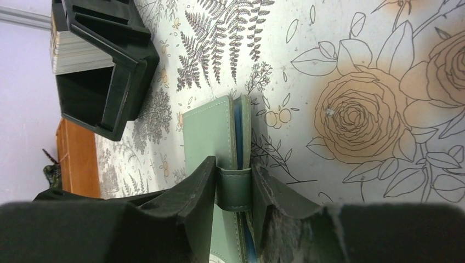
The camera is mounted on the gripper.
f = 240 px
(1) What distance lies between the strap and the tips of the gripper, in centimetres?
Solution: around 2.2 cm
